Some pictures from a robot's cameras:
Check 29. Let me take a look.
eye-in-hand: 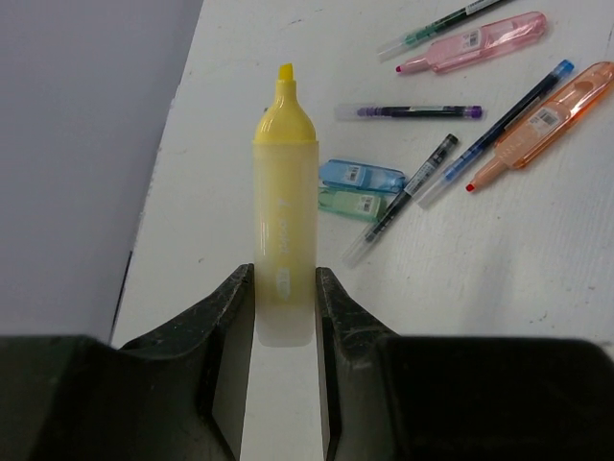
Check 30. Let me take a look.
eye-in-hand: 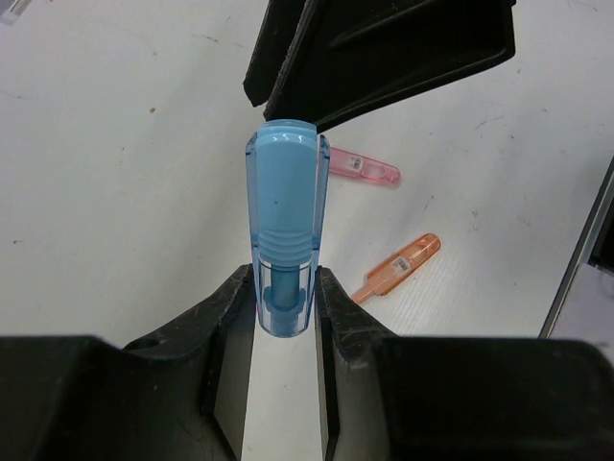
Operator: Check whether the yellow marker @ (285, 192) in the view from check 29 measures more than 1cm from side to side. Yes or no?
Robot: yes
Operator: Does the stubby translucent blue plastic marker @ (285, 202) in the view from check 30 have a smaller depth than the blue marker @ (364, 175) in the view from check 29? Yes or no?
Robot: yes
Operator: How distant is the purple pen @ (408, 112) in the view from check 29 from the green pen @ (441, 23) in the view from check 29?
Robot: 8.2cm
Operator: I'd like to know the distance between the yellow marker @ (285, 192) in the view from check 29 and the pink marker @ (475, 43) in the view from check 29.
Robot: 25.9cm
